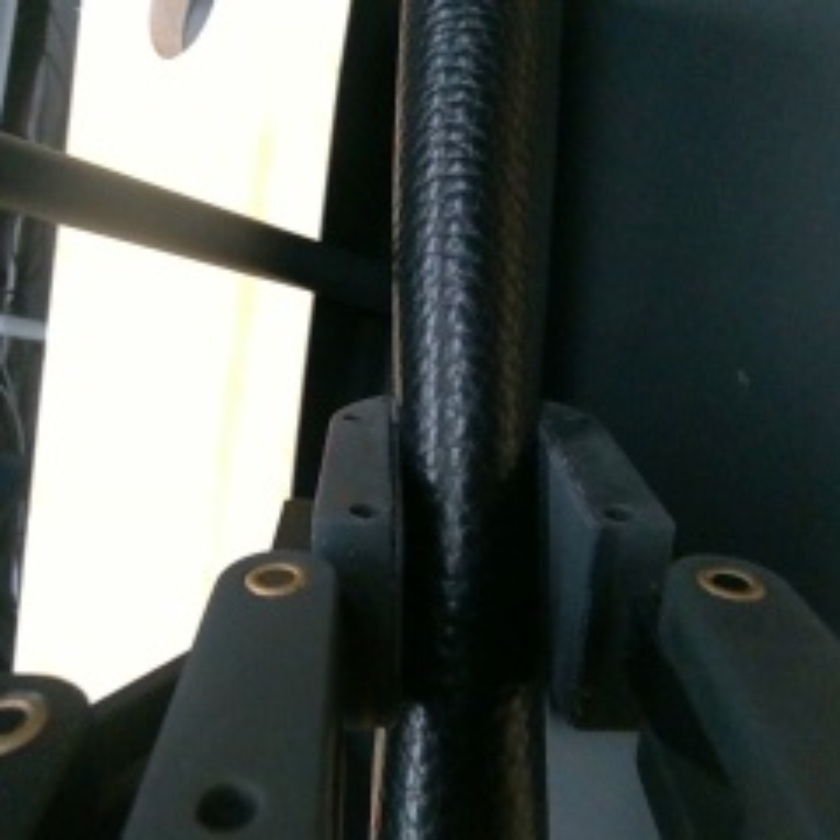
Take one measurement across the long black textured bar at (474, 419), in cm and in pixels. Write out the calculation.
Real size ≈ 1.7 cm
Opposite edges: (400, 418), (533, 421)
Size in pixels = √((533 - 400)² + (421 - 418)²) = 133 px
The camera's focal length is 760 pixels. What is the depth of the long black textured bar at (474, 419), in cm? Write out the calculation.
Depth = focal length · real size / size in pixels = 760 · 1.7 / 133 = 9.7 cm
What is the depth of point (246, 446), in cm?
26.0
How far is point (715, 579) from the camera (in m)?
0.074
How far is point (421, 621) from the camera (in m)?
0.091
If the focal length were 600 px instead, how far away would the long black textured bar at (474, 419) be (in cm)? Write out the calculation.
Depth = focal length · real size / size in pixels = 600 · 1.7 / 133 = 7.7 cm
